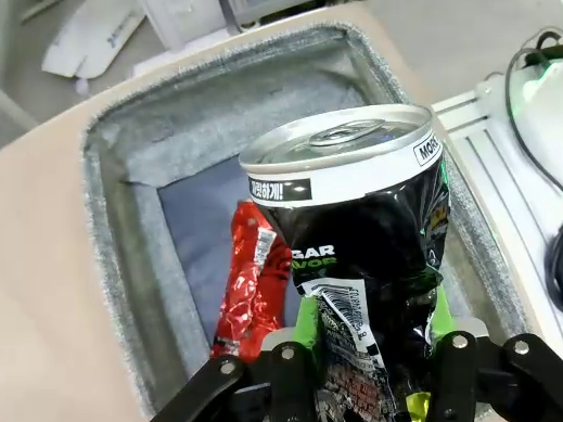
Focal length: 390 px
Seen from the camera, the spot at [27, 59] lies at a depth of 156.3 cm.
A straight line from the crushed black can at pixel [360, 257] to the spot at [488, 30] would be 170.1 cm long.
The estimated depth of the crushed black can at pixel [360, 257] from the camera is 10.7 cm.
